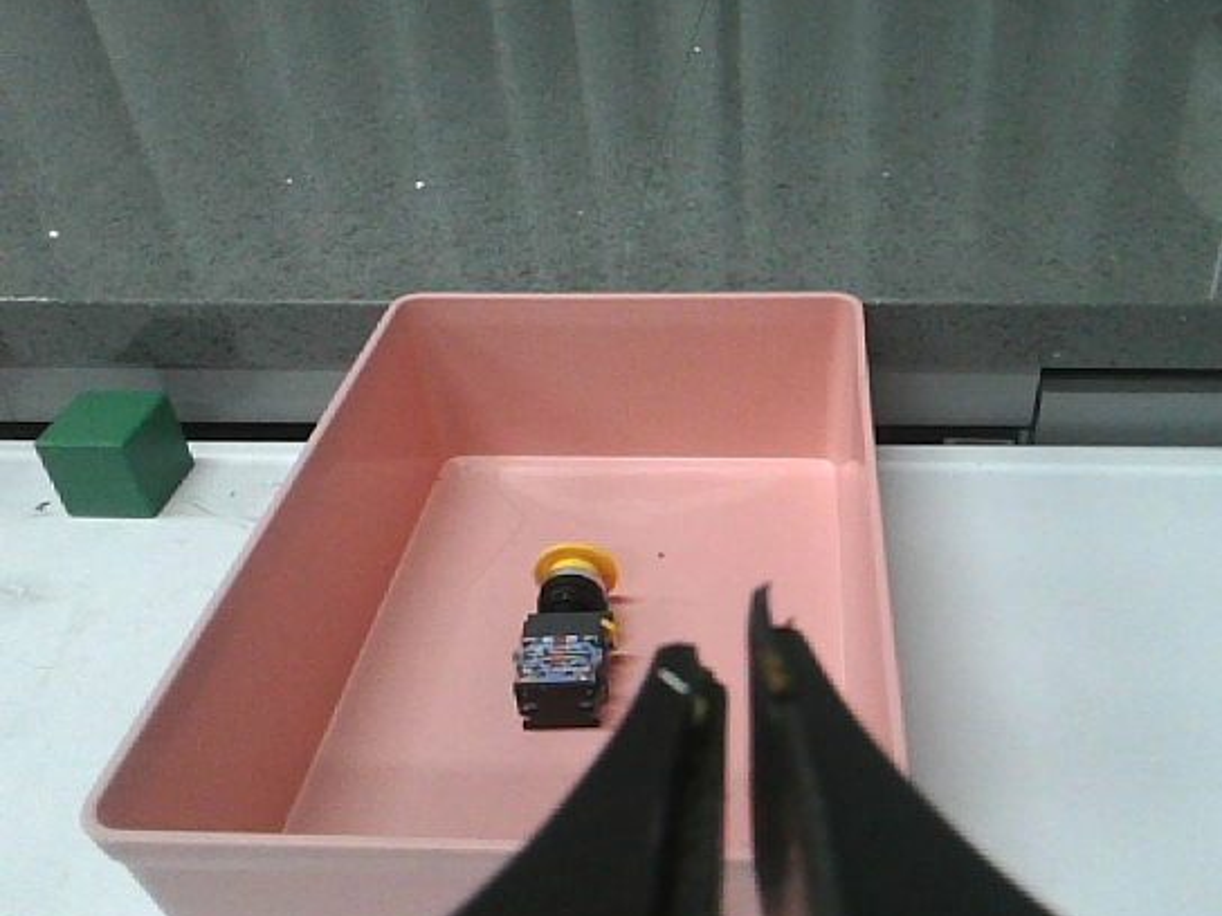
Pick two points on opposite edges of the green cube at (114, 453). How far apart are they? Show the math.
Real size ≈ 6.6 cm
Edges: (114, 391), (114, 515)
Size in pixels = 515 - 391 = 124 px
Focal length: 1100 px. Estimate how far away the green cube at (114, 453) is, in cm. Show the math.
Distance = focal length × real size / size in pixels = 1100 × 6.6 / 124 = 58.5 cm
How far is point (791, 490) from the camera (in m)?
0.587
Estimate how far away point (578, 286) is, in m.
0.595
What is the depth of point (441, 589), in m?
0.534
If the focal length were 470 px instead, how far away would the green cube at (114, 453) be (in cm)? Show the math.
Distance = focal length × real size / size in pixels = 470 × 6.6 / 124 = 25.0 cm
